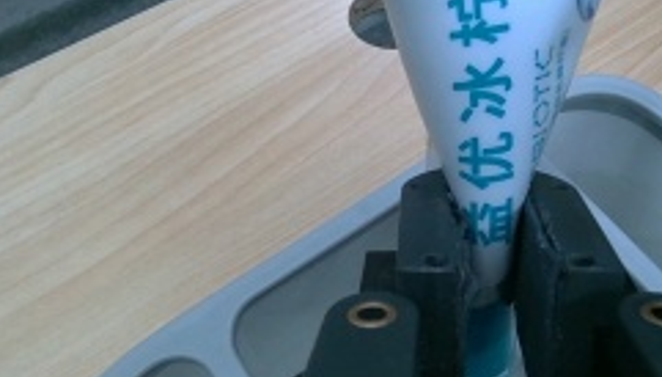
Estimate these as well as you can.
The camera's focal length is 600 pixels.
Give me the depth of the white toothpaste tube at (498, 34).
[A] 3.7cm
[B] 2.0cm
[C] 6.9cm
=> C
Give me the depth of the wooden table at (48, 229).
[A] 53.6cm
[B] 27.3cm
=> B
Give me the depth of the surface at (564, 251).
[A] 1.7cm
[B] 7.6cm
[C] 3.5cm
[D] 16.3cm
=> B
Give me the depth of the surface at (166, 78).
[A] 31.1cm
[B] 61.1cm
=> A
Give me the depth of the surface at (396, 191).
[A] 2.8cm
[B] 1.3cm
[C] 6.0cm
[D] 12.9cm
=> D
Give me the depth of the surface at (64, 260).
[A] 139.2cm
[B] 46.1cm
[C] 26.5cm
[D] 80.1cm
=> C
